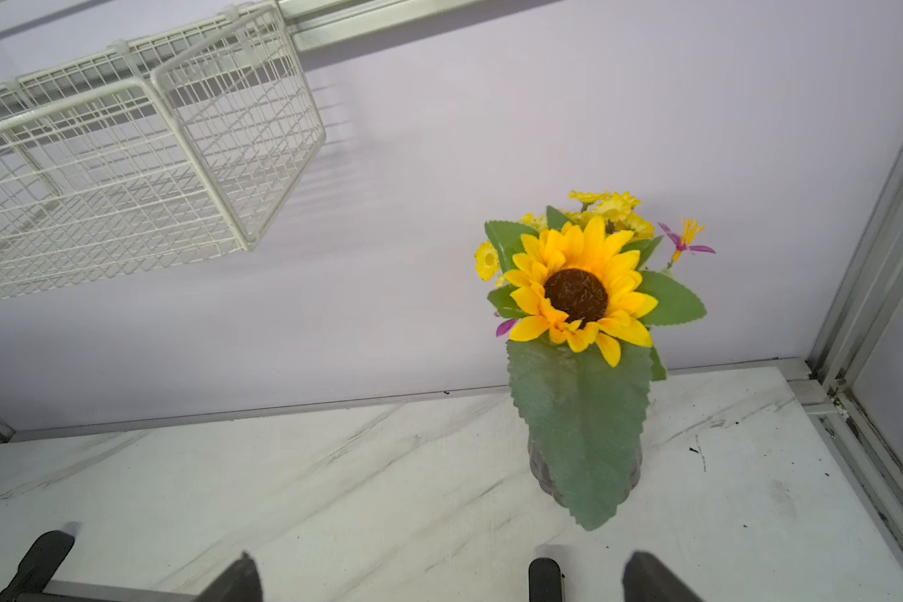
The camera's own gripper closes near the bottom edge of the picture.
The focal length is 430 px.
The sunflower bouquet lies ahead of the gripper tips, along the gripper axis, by 156 mm.
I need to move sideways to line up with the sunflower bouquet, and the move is 76 mm right.
